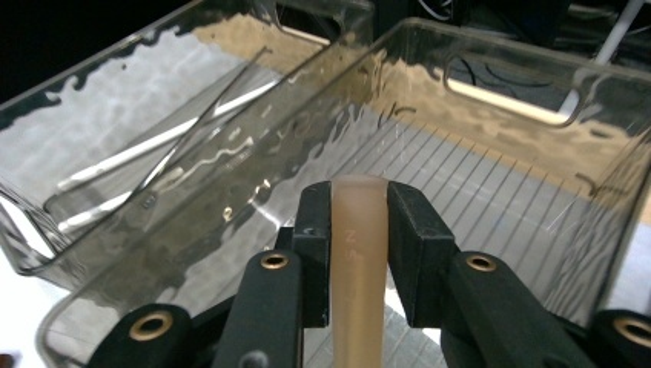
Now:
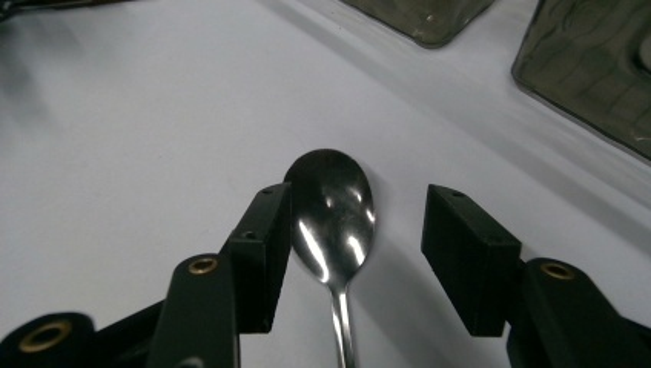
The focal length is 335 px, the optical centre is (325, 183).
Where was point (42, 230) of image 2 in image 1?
out of view
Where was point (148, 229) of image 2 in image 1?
out of view
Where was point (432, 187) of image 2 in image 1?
on the gripper
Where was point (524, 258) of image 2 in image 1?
on the gripper
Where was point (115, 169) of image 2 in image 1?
out of view
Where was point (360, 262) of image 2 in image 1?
out of view
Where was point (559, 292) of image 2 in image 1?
on the gripper
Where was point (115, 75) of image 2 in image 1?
out of view
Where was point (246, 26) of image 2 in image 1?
out of view
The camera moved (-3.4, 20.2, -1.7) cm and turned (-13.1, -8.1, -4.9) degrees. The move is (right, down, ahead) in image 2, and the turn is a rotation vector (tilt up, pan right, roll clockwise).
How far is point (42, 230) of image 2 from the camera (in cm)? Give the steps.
Same point in image 1: out of view, so can't triangulate
Estimated depth ≈ 17.0 cm
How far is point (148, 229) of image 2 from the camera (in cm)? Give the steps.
Same point in image 1: out of view, so can't triangulate
Estimated depth ≈ 15.6 cm
